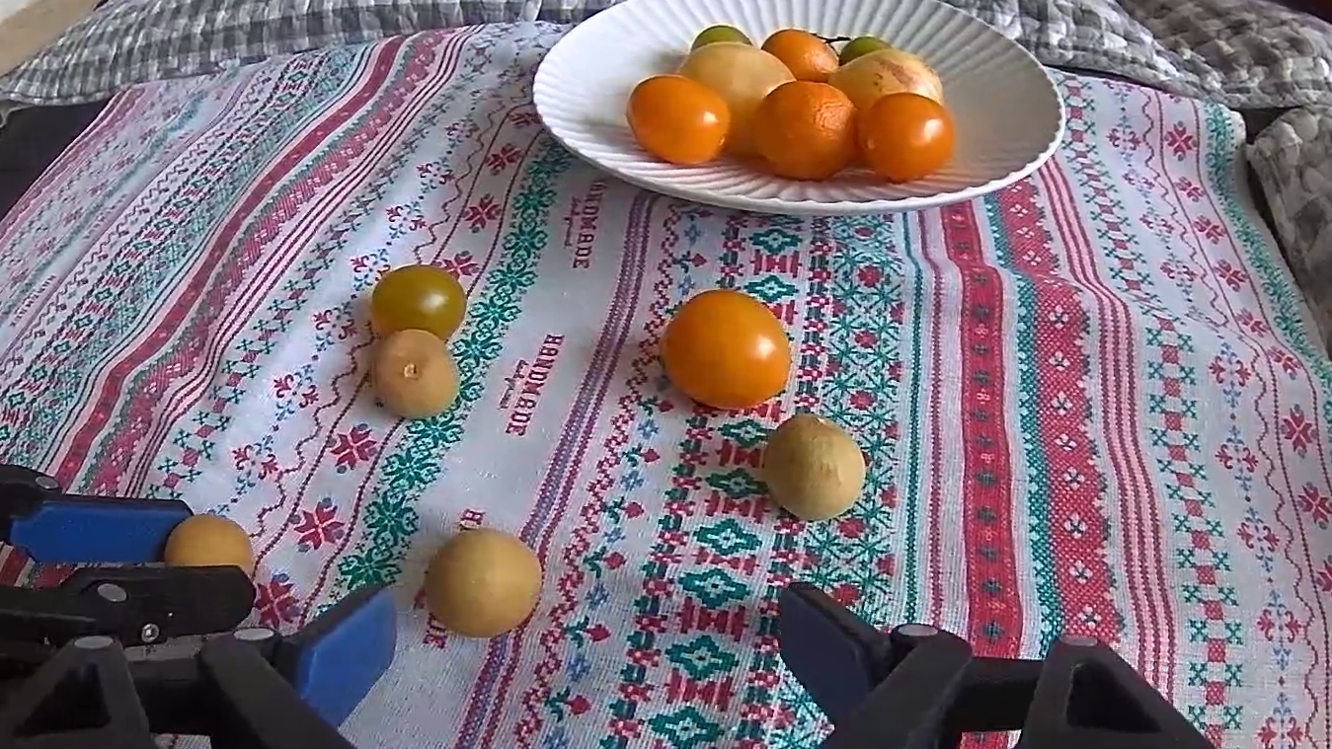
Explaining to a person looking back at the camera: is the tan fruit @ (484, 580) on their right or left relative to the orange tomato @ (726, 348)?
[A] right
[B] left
A

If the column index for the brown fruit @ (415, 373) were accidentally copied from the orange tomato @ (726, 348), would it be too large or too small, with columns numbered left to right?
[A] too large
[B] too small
A

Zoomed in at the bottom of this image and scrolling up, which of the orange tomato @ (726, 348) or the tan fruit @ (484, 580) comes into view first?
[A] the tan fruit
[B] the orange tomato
A

